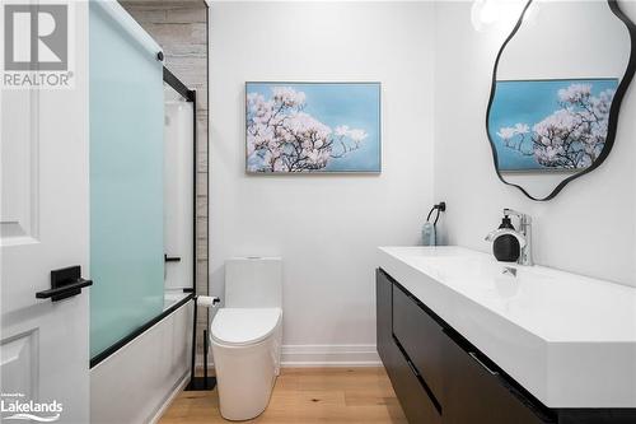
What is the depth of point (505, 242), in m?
1.354
